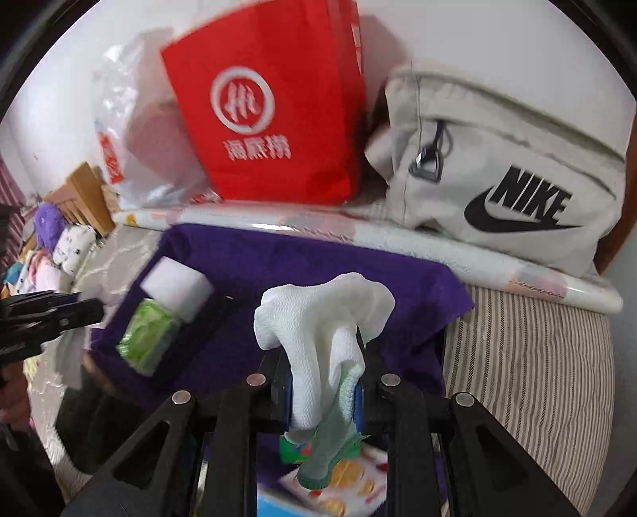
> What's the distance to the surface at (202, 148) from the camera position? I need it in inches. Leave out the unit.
11.4
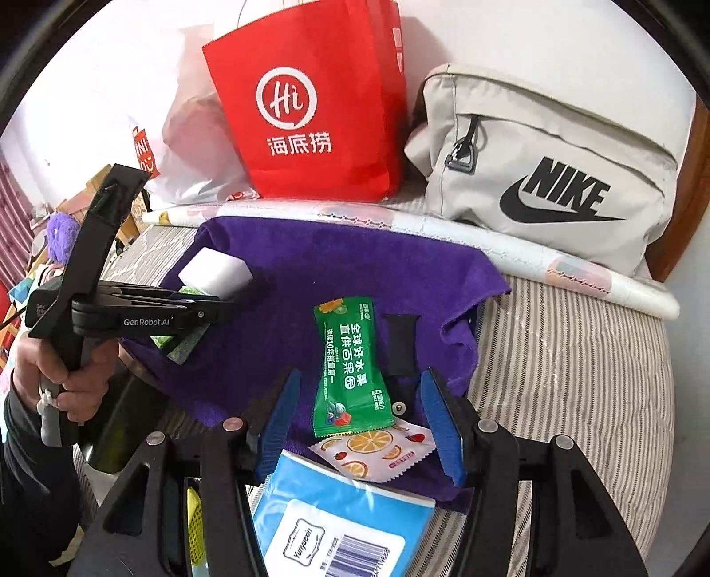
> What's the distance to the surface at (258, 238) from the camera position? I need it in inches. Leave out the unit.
11.9
